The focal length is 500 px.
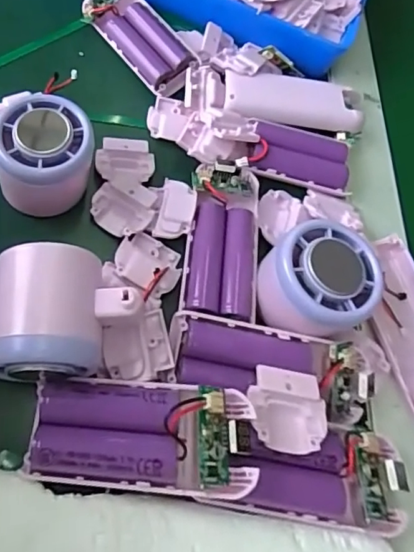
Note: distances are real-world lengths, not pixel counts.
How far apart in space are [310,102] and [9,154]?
0.219 meters

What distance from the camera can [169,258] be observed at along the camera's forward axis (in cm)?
30.8

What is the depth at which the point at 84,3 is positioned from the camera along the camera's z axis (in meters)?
0.338

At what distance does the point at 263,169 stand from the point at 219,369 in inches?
5.20

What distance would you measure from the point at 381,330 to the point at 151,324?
0.431 ft

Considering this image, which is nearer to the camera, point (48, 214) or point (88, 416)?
point (88, 416)

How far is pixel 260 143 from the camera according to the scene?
32.7 centimetres

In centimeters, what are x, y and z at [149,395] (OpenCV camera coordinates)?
(-2.9, 5.2, 25.3)

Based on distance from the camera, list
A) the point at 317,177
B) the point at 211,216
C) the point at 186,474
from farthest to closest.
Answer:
the point at 317,177 > the point at 211,216 > the point at 186,474

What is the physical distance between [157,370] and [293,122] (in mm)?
196

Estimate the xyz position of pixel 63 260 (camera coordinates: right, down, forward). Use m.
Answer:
(-0.071, -0.009, 0.245)

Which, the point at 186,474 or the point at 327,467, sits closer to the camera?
the point at 186,474

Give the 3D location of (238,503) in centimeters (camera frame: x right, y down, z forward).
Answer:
(1.2, 10.0, 27.3)

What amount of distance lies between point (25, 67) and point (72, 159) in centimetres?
12.8

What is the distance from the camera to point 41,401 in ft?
0.834

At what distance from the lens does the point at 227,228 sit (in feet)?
1.026

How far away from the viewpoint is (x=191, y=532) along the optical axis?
0.263 m

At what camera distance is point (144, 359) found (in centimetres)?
27.2

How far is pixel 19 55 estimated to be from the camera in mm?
327

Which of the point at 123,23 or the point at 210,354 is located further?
the point at 123,23

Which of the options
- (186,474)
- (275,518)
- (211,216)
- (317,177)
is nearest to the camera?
(186,474)

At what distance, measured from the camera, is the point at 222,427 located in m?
0.254

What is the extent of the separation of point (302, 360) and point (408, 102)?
557 mm
